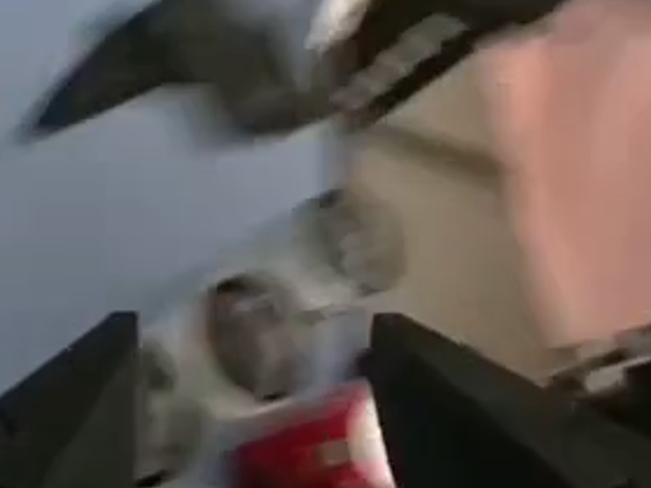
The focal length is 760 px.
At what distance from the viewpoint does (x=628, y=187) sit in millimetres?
2015

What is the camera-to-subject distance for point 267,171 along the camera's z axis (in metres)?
0.563

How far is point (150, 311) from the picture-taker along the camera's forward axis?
0.460 meters

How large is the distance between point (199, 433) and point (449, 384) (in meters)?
0.212

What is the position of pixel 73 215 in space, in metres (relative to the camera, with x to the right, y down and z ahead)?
(-0.155, -0.017, 0.447)

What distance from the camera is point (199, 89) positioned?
0.206m

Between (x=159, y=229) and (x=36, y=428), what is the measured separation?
1.401 feet

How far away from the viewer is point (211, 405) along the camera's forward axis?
28.8cm

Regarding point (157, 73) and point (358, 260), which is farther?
point (358, 260)

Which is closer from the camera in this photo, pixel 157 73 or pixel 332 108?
pixel 157 73

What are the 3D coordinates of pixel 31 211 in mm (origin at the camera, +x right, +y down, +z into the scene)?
(-175, -19, 429)

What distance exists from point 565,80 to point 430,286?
0.736 m

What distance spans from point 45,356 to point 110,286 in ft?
0.202

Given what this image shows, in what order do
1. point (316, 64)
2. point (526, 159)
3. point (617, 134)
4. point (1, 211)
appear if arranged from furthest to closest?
point (526, 159), point (617, 134), point (1, 211), point (316, 64)

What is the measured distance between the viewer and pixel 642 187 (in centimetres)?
199.2

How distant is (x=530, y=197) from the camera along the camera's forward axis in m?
2.227

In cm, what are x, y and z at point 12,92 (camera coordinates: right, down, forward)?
(-19.5, -9.5, 44.4)

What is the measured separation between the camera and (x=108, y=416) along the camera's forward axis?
0.079 metres

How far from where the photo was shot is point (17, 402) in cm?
7.3

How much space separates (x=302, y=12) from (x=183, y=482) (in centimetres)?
49.1

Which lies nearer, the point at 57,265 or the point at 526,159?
the point at 57,265

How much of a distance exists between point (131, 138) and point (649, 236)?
5.649 ft

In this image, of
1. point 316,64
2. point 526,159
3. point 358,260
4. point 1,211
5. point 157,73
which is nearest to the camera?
point 157,73
